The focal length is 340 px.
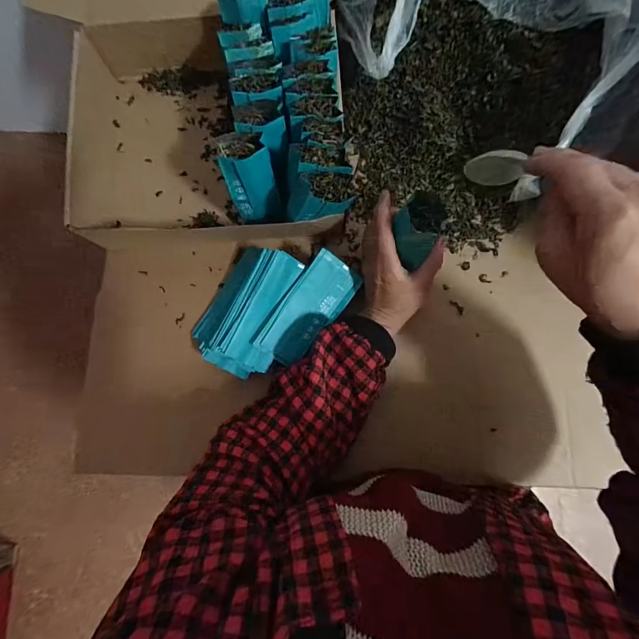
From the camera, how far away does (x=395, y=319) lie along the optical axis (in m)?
0.391

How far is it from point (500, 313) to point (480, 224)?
11.9 cm

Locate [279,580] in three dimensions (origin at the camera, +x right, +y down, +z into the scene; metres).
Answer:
(-0.026, 0.167, 0.222)

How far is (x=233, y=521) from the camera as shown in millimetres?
274

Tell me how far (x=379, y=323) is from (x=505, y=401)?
0.641 feet

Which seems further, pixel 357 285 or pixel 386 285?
pixel 357 285

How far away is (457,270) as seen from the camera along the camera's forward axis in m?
0.448

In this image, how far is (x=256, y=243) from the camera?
45.1cm

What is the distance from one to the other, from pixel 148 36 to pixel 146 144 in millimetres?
156

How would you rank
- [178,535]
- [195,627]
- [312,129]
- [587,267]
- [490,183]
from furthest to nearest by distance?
[312,129] > [490,183] > [178,535] > [587,267] > [195,627]

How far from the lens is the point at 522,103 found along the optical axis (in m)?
0.408

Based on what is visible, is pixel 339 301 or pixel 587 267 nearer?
pixel 587 267

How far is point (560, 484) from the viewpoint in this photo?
0.420m

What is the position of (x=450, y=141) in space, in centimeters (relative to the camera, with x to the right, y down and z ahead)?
(17.2, -23.6, 44.4)

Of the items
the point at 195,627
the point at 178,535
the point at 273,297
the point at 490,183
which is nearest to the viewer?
the point at 195,627

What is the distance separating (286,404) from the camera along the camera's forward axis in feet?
1.176

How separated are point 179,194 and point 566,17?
49.9cm

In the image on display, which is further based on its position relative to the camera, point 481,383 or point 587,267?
point 481,383

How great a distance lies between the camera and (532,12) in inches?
14.99

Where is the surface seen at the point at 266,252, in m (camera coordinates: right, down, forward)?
(-0.064, -0.081, 0.399)

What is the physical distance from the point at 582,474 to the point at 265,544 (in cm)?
39.0

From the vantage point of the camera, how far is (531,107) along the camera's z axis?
1.327 ft

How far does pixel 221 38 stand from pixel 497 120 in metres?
0.343
